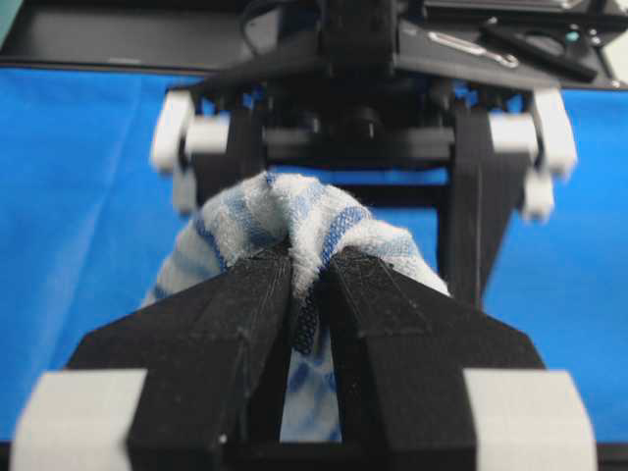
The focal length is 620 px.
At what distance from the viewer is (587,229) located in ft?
1.784

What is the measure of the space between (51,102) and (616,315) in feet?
2.116

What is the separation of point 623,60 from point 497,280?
29.20 inches

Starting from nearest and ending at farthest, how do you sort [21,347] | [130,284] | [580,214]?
[21,347], [130,284], [580,214]

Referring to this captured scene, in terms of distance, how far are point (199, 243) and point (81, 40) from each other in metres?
0.681

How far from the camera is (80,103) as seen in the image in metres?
0.647

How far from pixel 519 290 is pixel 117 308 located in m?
0.074

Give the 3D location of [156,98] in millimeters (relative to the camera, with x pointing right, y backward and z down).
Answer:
(-154, -655, -139)

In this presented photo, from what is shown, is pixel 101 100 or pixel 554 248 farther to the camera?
pixel 101 100

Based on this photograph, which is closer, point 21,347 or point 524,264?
point 21,347

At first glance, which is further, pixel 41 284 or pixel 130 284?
pixel 41 284

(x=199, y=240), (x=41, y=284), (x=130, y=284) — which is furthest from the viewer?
(x=41, y=284)

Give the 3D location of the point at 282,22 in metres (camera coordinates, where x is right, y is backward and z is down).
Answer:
(-0.022, -0.653, -0.219)

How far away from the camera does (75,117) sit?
633 millimetres

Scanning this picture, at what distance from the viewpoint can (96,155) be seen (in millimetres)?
596

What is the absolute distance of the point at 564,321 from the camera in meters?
0.101

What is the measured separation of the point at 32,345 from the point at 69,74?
2.134 feet

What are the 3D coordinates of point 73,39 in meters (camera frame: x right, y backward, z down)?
(-0.274, -0.742, -0.229)

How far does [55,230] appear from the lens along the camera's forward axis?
1.739 feet

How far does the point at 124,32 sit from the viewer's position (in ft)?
2.477

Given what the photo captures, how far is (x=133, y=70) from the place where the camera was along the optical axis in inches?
27.10

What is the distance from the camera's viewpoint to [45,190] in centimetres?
56.2

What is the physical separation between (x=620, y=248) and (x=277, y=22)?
0.452 m
